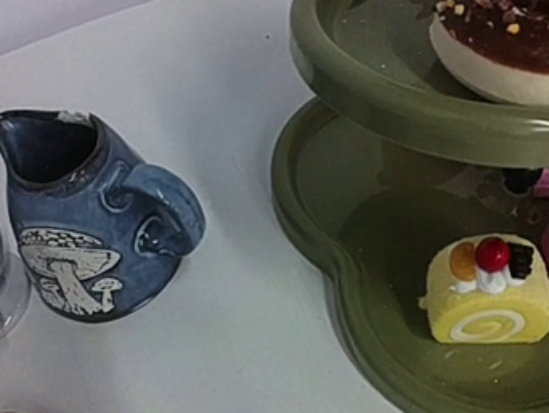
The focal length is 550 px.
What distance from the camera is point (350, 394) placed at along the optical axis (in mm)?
242

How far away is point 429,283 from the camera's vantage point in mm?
244

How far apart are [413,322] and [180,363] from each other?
0.116 metres

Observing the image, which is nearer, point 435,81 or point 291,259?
point 435,81

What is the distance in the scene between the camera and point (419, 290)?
0.268m

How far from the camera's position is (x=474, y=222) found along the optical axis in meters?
0.291

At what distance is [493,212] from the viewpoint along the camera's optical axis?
0.964 feet

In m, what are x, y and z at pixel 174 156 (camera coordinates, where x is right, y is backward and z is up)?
(-0.065, -0.351, 0.032)

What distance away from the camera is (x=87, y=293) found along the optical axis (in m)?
0.263

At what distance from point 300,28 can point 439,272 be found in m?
0.122

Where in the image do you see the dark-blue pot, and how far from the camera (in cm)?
(90, 211), 23.8 cm

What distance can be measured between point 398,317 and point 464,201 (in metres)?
0.085

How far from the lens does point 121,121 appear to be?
381 millimetres

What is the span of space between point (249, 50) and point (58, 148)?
0.663 ft

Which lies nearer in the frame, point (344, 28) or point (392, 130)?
point (392, 130)

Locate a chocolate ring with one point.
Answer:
(532,26)

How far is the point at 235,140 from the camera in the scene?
35.6cm

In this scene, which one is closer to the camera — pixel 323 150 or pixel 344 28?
pixel 344 28

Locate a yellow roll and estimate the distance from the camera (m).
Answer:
(487, 291), 0.213 m

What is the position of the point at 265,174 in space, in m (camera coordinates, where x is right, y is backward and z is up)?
(-0.005, -0.334, 0.020)
